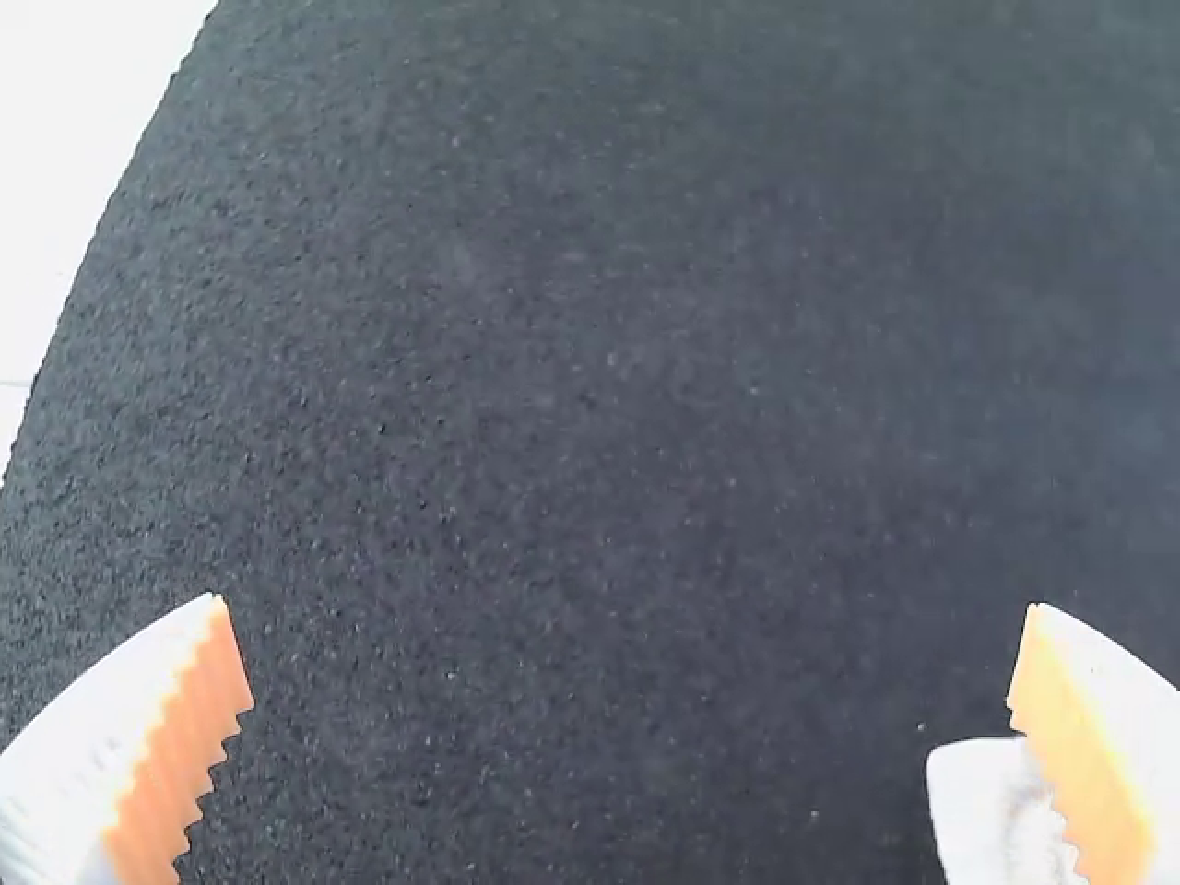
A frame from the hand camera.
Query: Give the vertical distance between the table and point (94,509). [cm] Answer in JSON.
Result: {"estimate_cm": 0.0}
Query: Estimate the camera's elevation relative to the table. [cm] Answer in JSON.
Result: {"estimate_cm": 23.3}
